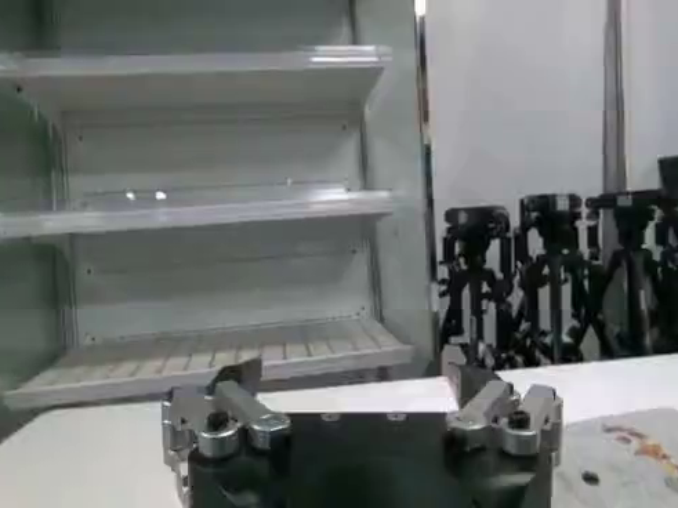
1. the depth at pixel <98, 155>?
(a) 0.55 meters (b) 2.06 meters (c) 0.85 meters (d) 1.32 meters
(d) 1.32 meters
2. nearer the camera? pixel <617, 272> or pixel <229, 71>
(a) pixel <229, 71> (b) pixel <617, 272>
(a) pixel <229, 71>
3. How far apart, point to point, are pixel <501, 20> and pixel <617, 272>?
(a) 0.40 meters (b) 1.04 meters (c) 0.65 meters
(b) 1.04 meters
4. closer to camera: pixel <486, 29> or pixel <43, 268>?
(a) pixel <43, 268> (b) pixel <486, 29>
(a) pixel <43, 268>
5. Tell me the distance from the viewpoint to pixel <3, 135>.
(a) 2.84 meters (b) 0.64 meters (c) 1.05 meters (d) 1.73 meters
(c) 1.05 meters
